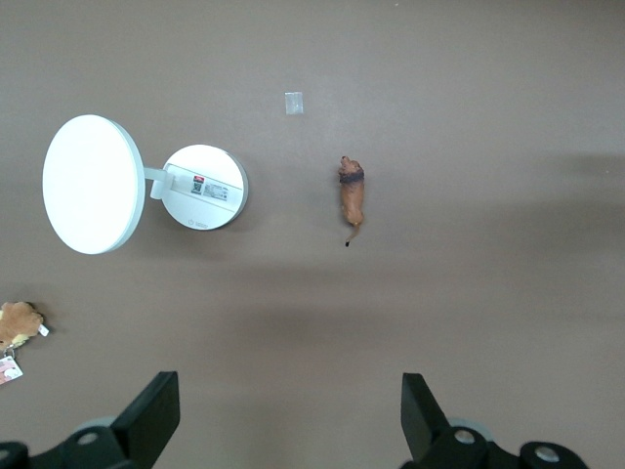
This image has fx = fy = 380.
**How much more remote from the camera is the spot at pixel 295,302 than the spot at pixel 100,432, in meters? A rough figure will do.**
It's 0.47 m farther away.

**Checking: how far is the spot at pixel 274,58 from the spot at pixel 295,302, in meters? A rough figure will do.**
Best guess: 0.35 m.

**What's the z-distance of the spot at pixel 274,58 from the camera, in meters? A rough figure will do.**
It's roughly 0.53 m from the lens.

